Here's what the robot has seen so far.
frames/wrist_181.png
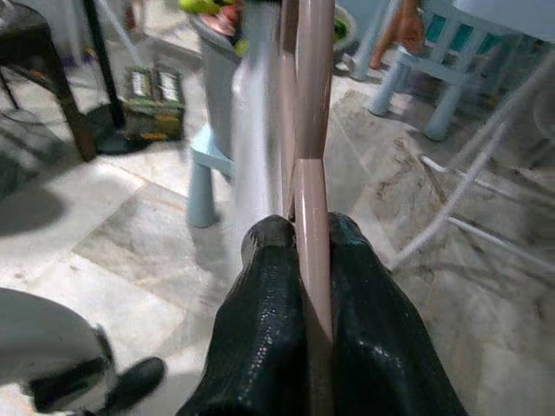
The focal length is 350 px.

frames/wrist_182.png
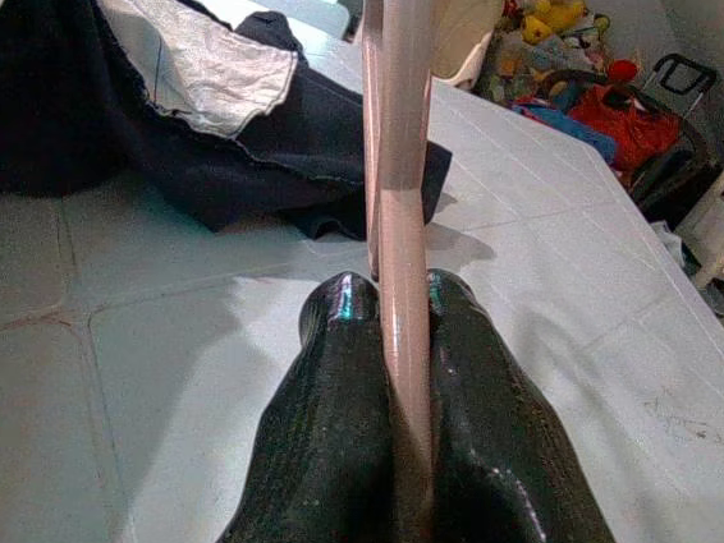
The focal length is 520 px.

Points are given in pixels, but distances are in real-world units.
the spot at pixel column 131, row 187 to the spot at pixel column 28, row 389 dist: 4.5in
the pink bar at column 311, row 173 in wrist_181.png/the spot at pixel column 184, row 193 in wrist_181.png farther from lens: the spot at pixel column 184, row 193 in wrist_181.png
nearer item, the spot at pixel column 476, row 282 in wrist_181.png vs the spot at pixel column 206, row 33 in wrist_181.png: the spot at pixel column 206, row 33 in wrist_181.png
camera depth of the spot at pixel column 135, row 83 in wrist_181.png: 45.1in
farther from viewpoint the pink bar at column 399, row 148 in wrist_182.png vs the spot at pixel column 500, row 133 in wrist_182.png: the spot at pixel column 500, row 133 in wrist_182.png
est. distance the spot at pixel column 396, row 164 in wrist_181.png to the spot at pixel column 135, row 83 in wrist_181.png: 36.6in
